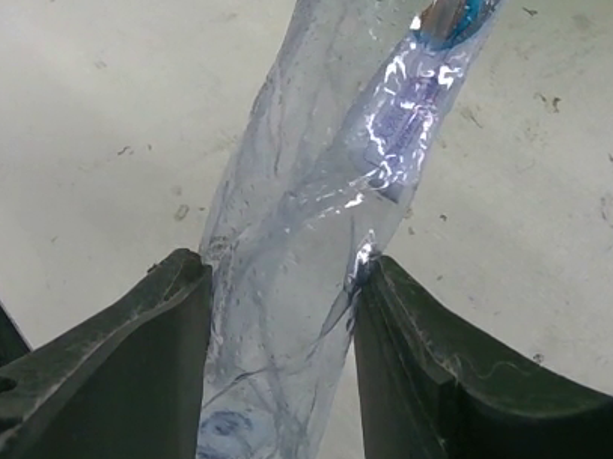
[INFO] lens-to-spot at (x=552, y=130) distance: 42.7 cm.
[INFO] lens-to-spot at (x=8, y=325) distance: 34.7 cm.
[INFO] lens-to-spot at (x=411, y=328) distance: 9.8 cm.
